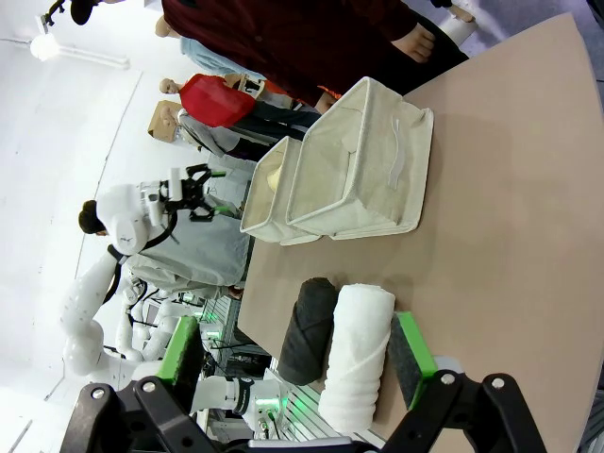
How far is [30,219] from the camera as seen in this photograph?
3.847m

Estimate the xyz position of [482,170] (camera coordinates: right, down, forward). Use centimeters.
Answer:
(24.0, -8.4, 41.0)

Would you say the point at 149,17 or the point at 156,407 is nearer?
the point at 156,407

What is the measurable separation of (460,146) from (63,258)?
5.207 meters

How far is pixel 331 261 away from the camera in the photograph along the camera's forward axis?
2.399 ft

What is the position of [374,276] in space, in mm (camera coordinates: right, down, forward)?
(123, 73, 579)

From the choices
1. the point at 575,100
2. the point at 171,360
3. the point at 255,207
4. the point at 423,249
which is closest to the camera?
the point at 171,360

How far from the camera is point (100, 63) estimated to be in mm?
4090

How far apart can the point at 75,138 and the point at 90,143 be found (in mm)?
252

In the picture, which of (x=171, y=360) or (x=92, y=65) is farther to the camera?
(x=92, y=65)

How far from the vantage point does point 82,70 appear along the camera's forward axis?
13.068 feet

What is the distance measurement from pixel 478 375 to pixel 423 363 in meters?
0.306

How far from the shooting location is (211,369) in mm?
2068

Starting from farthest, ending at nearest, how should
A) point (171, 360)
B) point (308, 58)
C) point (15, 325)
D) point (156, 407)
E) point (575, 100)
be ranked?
point (15, 325), point (308, 58), point (575, 100), point (171, 360), point (156, 407)

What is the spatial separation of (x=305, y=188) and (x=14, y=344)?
553.8cm

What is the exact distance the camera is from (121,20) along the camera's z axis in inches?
126.79

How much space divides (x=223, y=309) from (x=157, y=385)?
2201 millimetres

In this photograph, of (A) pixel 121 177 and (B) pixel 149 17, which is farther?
(A) pixel 121 177

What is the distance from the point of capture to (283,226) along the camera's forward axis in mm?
771

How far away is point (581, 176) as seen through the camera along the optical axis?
27.1cm

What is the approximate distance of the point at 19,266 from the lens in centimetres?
376.8

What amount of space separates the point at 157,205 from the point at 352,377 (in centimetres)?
58.2

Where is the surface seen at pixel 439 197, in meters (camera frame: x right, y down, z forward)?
(0.202, -0.053, 0.479)
